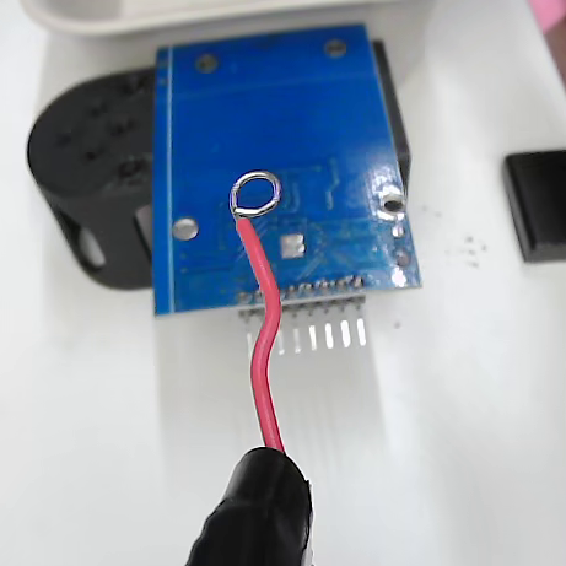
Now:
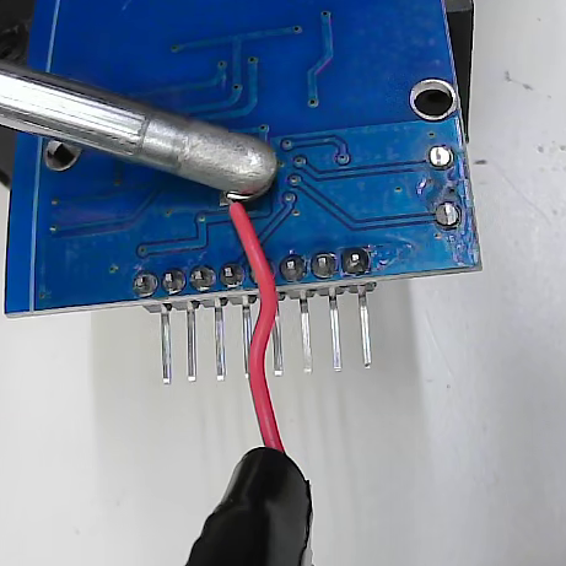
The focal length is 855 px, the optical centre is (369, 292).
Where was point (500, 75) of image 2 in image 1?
[420, 207]
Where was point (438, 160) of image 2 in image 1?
[397, 234]
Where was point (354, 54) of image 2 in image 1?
[349, 181]
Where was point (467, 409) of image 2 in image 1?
[409, 408]
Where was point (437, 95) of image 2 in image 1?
[395, 203]
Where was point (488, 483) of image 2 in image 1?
[425, 452]
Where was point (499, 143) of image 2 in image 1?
[421, 249]
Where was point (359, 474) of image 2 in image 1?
[342, 451]
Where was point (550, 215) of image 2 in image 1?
[455, 291]
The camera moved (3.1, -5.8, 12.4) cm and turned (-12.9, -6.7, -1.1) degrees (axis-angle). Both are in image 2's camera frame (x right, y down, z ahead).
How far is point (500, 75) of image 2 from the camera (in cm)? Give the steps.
Same point in image 1: (420, 207)
Lens distortion: too large to triangulate
Depth ≈ 23.2 cm
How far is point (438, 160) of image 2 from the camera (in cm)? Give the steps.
Same point in image 1: (397, 234)
Lens distortion: small
With the camera's turn undone = (397, 234) rotated by (12.9, 6.7, 1.1) degrees = (505, 34)
Disparity in y = 34 - 160 = -126 px
Pixels from centre = 34 - 292 = -258 px
Depth = (focal length · move down - pixels from centre · move ahead) / disparity = (855 · (-5.8) - (-258) · 12.4) / (-126) = (-4959 - (-3199.2)) / (-126) = -1759.8 / (-126) = 14.0 cm
